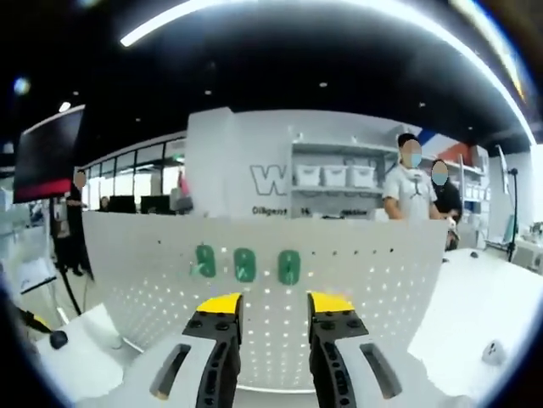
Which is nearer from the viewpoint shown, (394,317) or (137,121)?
(394,317)

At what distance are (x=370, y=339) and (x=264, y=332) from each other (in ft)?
0.682

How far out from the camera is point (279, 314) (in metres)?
0.208

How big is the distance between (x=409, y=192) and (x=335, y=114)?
203.9 cm

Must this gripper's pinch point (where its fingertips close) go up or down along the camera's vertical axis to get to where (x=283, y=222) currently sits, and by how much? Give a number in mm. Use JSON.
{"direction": "up", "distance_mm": 42}

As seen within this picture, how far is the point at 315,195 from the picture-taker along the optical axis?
8.352 feet

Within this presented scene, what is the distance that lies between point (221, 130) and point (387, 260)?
287.2 cm

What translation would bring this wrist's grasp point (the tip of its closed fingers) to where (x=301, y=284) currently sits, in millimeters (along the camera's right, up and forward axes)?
(21, -34, 74)

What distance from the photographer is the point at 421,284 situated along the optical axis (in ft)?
0.620

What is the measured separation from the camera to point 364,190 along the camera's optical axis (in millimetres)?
2002

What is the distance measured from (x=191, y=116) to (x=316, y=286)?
10.658 ft

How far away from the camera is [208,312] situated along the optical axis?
0.249ft

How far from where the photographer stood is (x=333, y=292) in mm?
200

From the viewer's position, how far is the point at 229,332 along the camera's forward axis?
2.37 inches

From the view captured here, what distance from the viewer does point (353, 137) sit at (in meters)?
1.986

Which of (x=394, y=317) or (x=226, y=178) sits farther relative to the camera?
(x=226, y=178)

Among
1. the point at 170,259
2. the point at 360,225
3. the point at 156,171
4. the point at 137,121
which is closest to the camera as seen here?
the point at 360,225

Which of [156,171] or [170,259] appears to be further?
[156,171]

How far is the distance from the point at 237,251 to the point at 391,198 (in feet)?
4.133

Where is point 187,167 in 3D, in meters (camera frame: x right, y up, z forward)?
(-1.400, 0.677, 2.582)

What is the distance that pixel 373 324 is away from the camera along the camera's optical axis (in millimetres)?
200

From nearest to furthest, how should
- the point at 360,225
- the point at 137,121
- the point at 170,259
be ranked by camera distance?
1. the point at 360,225
2. the point at 170,259
3. the point at 137,121

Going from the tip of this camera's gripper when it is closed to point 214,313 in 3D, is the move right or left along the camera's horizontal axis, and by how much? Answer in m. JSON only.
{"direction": "left", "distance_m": 0.041}

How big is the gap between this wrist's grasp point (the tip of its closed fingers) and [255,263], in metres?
0.084

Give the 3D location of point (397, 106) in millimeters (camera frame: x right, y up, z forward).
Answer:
(2053, 1731, 2112)

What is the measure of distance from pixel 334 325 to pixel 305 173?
6.645ft

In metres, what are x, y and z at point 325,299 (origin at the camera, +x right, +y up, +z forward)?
(0.031, -0.054, 0.096)
